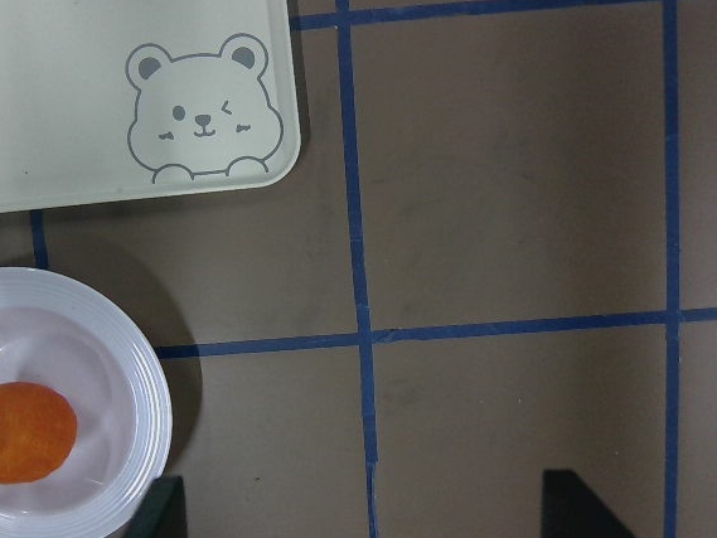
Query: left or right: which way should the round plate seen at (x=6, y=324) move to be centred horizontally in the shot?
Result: right
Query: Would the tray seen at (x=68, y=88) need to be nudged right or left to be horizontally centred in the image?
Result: right
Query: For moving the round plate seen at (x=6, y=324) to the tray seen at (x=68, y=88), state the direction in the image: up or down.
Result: up
